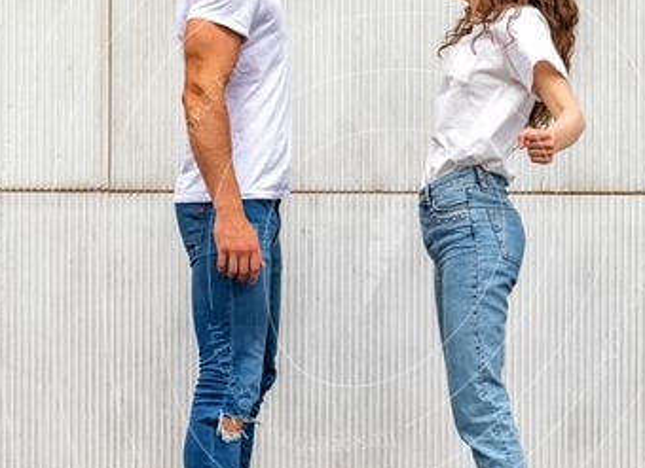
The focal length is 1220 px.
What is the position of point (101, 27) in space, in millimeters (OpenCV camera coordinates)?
(-730, -682, 4122)

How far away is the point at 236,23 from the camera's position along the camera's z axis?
120 inches

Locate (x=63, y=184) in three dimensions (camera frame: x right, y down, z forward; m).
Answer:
(-0.86, -0.16, 4.10)

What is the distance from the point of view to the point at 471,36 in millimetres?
3059

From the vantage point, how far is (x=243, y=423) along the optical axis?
10.1 ft

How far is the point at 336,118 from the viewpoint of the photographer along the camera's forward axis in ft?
13.2

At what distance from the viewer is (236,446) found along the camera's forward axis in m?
3.05

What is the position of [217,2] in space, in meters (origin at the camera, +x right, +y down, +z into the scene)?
(-0.26, -0.56, 3.03)

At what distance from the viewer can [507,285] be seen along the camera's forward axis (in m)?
3.00

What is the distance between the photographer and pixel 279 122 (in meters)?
3.18

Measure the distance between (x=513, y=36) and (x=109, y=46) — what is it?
1.65m

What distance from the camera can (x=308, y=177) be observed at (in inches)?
158

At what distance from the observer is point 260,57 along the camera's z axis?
3164 millimetres
